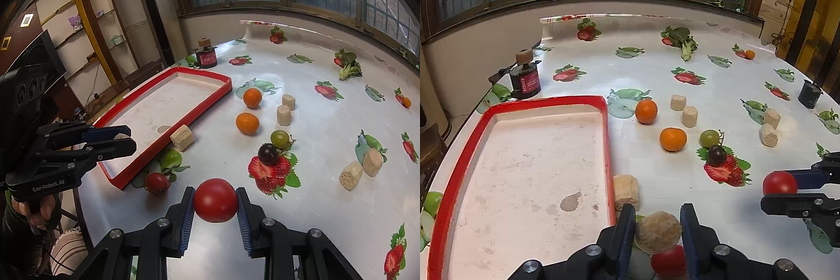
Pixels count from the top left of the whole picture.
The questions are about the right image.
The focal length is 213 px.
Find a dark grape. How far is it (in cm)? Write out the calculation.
Location: (716, 154)
Opposite edges: (711, 165), (722, 146)
Span in pixels = sqrt((722 - 711)**2 + (165 - 146)**2) = 22 px
Actual span ~ 2.9 cm
Distance = focal length * actual span / span in pixels = 213 * 2.9 / 22 = 28.1 cm
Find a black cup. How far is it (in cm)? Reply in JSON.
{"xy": [809, 94], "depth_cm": 45.6}
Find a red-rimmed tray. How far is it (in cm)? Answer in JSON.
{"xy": [607, 149], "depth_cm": 24.0}
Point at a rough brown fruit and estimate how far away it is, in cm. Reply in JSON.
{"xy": [657, 231], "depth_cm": 10.9}
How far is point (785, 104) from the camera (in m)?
0.456
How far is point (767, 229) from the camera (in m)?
0.221
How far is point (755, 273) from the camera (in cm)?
6.9
